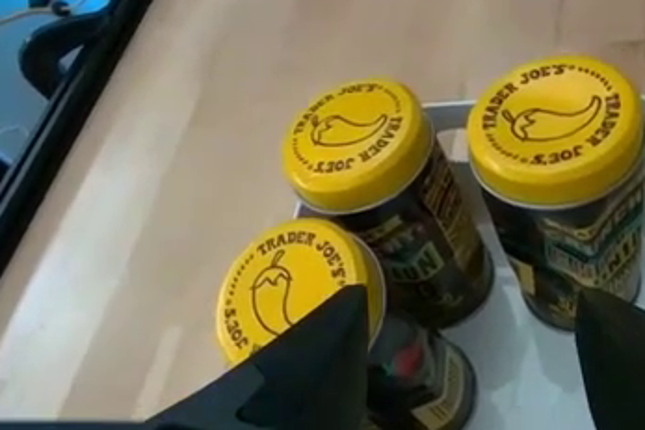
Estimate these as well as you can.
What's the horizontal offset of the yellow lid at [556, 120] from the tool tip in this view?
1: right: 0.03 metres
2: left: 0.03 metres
1

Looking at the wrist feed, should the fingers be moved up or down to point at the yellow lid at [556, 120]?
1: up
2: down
1

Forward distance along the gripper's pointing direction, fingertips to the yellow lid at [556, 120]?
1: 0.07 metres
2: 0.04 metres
1

